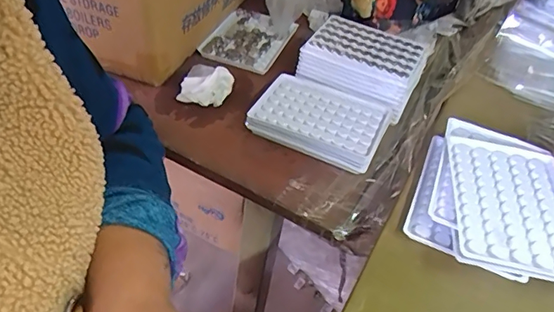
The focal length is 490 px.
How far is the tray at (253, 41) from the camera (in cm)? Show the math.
Edges: (197, 49), (298, 24)
Real size ≈ 13.2 cm
Size in pixels = √((298 − 197)² + (49 − 24)²) = 104 px
Depth = focal length × real size / size in pixels = 490 × 13.2 / 104 = 62.2 cm
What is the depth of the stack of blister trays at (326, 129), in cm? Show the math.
Edges: (258, 98), (378, 146)
Real size ≈ 13.4 cm
Size in pixels = √((378 − 258)² + (146 − 98)²) = 129 px
Depth = focal length × real size / size in pixels = 490 × 13.4 / 129 = 50.9 cm
